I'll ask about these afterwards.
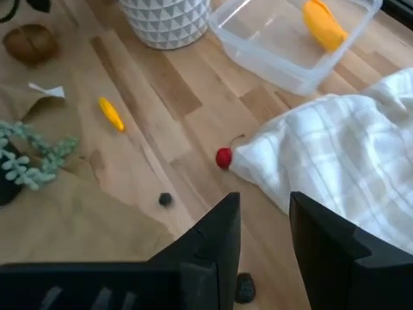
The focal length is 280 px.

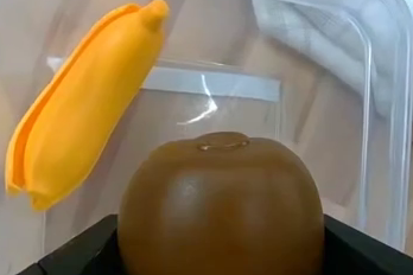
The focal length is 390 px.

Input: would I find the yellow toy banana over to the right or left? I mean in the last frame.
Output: left
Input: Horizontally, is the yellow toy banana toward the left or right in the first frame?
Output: right
